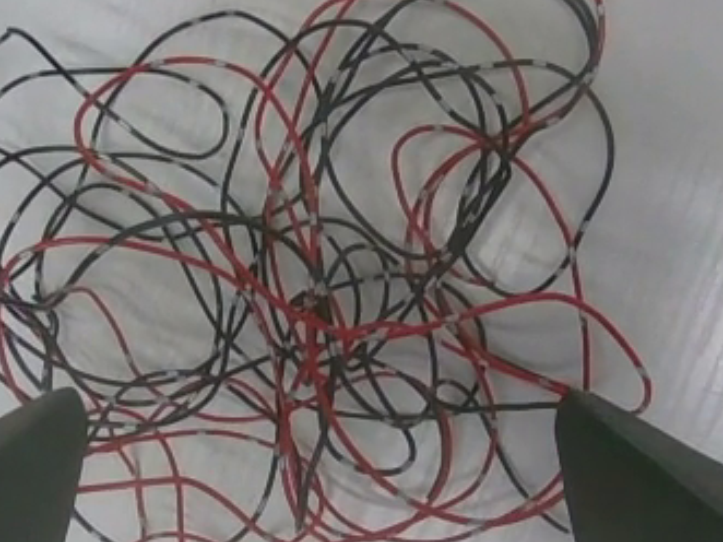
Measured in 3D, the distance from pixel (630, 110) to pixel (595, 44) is 18 mm.
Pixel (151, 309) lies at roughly 244 mm from the camera.
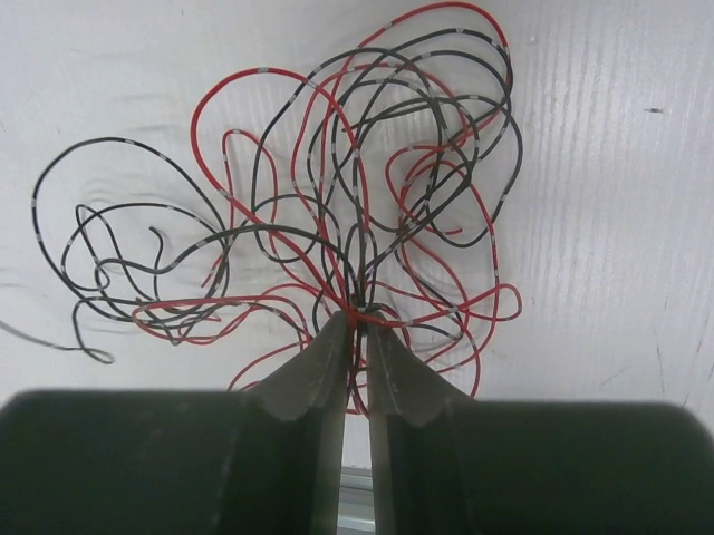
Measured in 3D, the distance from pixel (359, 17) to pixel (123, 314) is 202 mm.
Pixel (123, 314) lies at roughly 250 mm from the camera.
